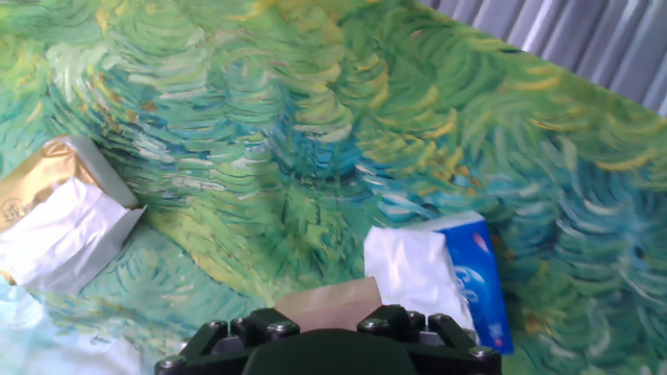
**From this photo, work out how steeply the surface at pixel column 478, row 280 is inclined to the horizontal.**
approx. 2°

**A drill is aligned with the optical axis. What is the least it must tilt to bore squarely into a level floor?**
approx. 7°

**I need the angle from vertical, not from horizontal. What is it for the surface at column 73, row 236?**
approx. 75°

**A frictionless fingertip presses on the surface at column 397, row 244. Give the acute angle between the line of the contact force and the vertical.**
approx. 18°

